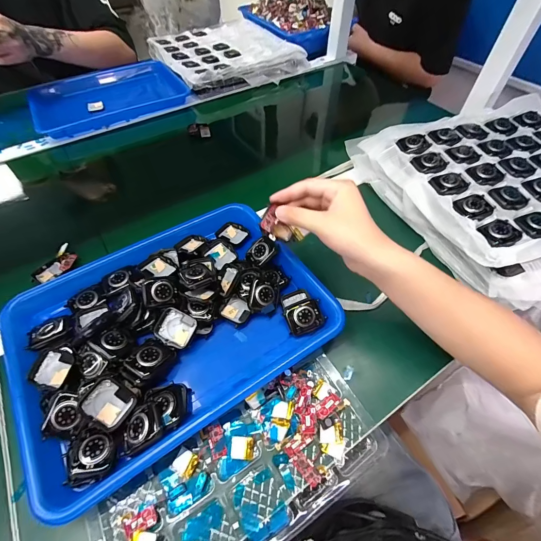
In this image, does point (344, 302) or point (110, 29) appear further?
point (110, 29)

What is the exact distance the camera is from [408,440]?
679mm

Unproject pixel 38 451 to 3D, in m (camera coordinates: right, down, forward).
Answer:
(-0.205, 0.160, 0.264)

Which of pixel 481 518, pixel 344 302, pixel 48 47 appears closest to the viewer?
pixel 344 302

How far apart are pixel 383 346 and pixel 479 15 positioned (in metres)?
1.045

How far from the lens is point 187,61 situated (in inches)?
29.80

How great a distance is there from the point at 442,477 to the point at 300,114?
1.813 metres

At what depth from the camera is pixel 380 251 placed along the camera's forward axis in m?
0.282

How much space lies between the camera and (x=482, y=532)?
0.572 m

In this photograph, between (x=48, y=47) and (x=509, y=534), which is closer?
(x=509, y=534)

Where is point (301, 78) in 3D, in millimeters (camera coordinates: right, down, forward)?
(83, -518, 810)

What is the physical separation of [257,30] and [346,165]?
61.4 centimetres

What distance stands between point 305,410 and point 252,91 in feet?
2.456

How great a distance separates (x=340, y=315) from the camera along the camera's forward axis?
0.337 m

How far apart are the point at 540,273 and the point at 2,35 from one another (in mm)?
987

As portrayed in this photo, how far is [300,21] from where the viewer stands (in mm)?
797

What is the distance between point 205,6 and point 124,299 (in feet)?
8.107

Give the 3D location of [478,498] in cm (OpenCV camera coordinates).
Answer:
(42.1, 46.2, 60.6)

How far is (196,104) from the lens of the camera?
725mm

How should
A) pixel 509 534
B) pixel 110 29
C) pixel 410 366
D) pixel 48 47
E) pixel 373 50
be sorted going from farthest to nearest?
pixel 373 50, pixel 110 29, pixel 48 47, pixel 509 534, pixel 410 366

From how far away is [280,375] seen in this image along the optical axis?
0.318m

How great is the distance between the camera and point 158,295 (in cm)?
33.8

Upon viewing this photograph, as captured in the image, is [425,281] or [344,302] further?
[344,302]
